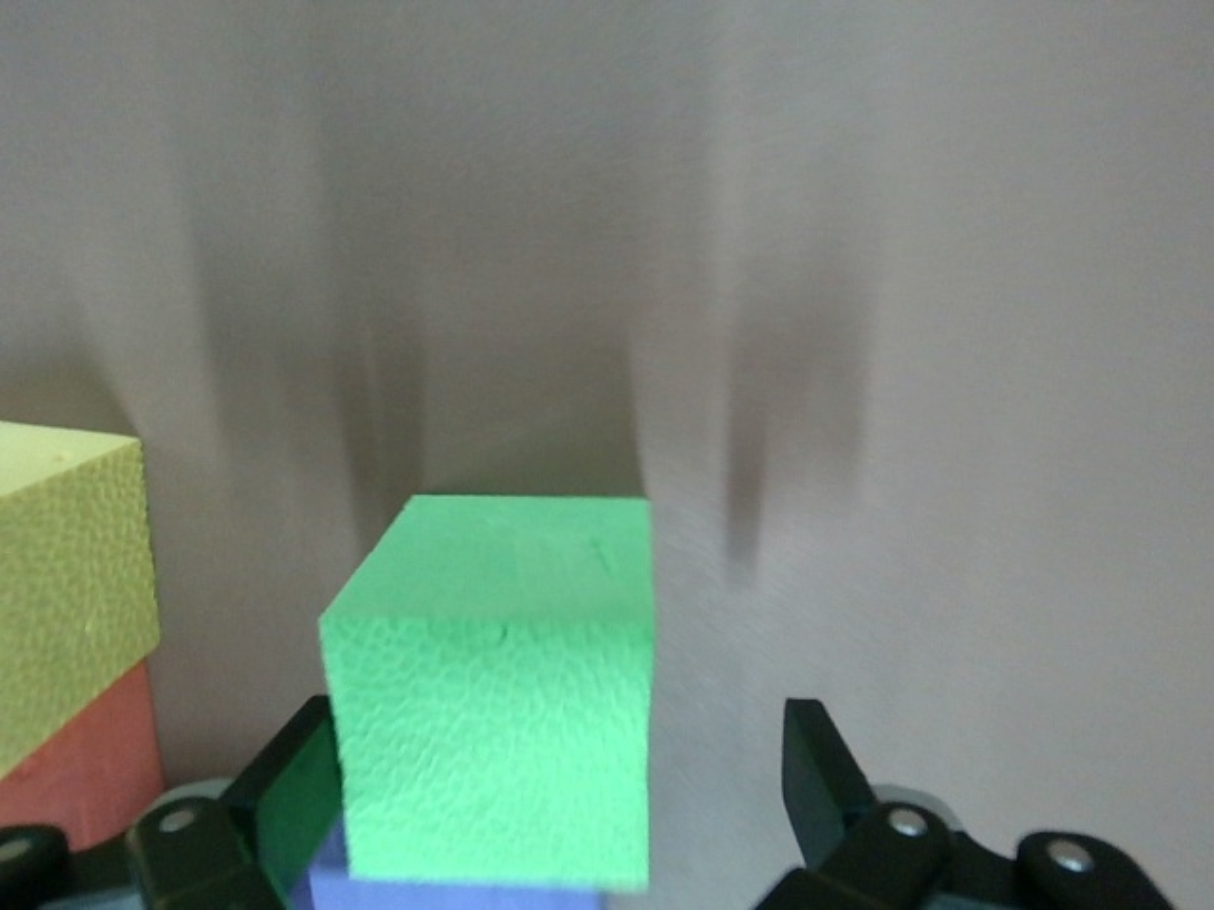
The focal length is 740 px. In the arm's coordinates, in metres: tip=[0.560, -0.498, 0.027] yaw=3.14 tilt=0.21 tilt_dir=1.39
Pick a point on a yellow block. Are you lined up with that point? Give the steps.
Yellow block: at (78, 579)
Where the gripper would land: (566, 740)
Gap right in the picture ≈ -0.114 m
Gap up in the picture ≈ 0.035 m
Picture right, in the arm's axes = (cos(yaw), sin(yaw)) = (cos(3.14), sin(3.14)) = (-1.000, 0.002)
Picture up, in the arm's axes = (-sin(yaw), cos(yaw)) = (-0.002, -1.000)
Move = gap right × picture right + gap up × picture up = -0.114 × (-1.000, 0.002) + 0.035 × (-0.002, -1.000) = (0.114, -0.035) m
New position = tip + move = (0.560, -0.498) + (0.114, -0.035) = (0.674, -0.533) m
Distance to move = √(0.114² + (-0.035)²) = 0.119 m
Lined up (within 0.02 m)? 0.119 ≥ 0.02, so no
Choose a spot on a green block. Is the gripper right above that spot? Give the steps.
Green block: at (486, 643)
Where the gripper would land: (566, 740)
Gap right in the picture ≈ -0.010 m
Gap up in the picture ≈ 0.041 m
Picture right, in the arm's axes = (cos(yaw), sin(yaw)) = (cos(3.14), sin(3.14)) = (-1.000, 0.002)
Picture up, in the arm's axes = (-sin(yaw), cos(yaw)) = (-0.002, -1.000)
Move = gap right × picture right + gap up × picture up = -0.010 × (-1.000, 0.002) + 0.041 × (-0.002, -1.000) = (0.010, -0.041) m
New position = tip + move = (0.560, -0.498) + (0.010, -0.041) = (0.570, -0.539) m
Distance to move = √(0.010² + (-0.041)²) = 0.042 m
Lined up (within 0.02 m)? 0.042 ≥ 0.02, so no
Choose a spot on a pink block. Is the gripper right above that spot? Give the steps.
Pink block: at (95, 776)
Where the gripper would land: (566, 740)
Gap right in the picture ≈ -0.126 m
Gap up in the picture ≈ -0.023 m
Picture right, in the arm's axes = (cos(yaw), sin(yaw)) = (cos(3.14), sin(3.14)) = (-1.000, 0.002)
Picture up, in the arm's axes = (-sin(yaw), cos(yaw)) = (-0.002, -1.000)
Move = gap right × picture right + gap up × picture up = -0.126 × (-1.000, 0.002) + (-0.023) × (-0.002, -1.000) = (0.126, 0.023) m
New position = tip + move = (0.560, -0.498) + (0.126, 0.023) = (0.686, -0.475) m
Distance to move = √(0.126² + 0.023²) = 0.128 m
Lined up (within 0.02 m)? 0.128 ≥ 0.02, so no
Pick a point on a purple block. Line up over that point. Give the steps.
Purple block: at (327, 876)
Where the gripper would land: (566, 740)
Gap right in the picture ≈ -0.074 m
Gap up in the picture ≈ -0.065 m
Picture right, in the arm's axes = (cos(yaw), sin(yaw)) = (cos(3.14), sin(3.14)) = (-1.000, 0.002)
Picture up, in the arm's axes = (-sin(yaw), cos(yaw)) = (-0.002, -1.000)
Move = gap right × picture right + gap up × picture up = -0.074 × (-1.000, 0.002) + (-0.065) × (-0.002, -1.000) = (0.074, 0.065) m
New position = tip + move = (0.560, -0.498) + (0.074, 0.065) = (0.634, -0.433) m
Distance to move = √(0.074² + 0.065²) = 0.098 m
Lined up to begin with (within 0.02 m)? 0.098 ≥ 0.02, so no
